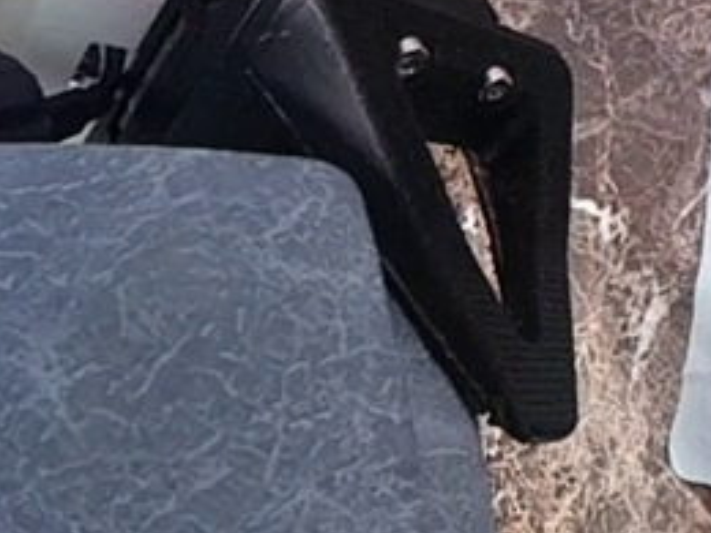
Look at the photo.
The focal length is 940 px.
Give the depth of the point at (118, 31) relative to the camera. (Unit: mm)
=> About 174mm from the camera.
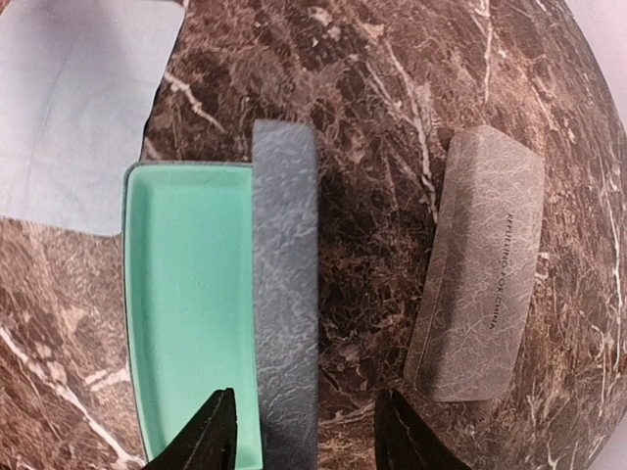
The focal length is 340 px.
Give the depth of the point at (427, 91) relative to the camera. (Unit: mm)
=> About 196mm from the camera.
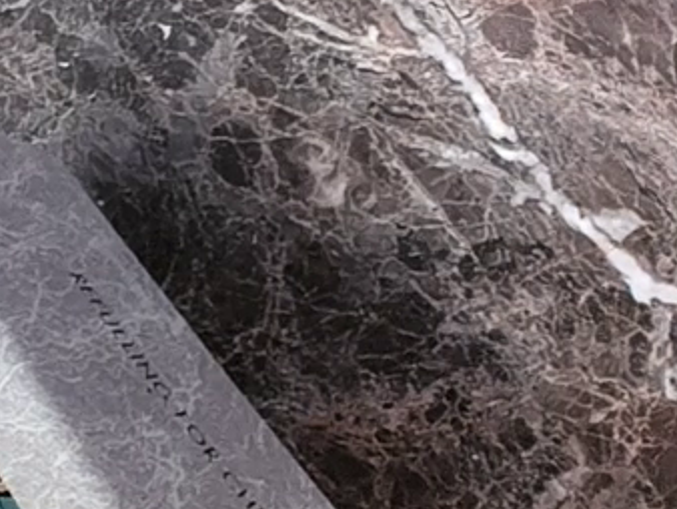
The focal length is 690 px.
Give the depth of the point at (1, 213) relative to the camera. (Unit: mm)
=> About 118mm from the camera.
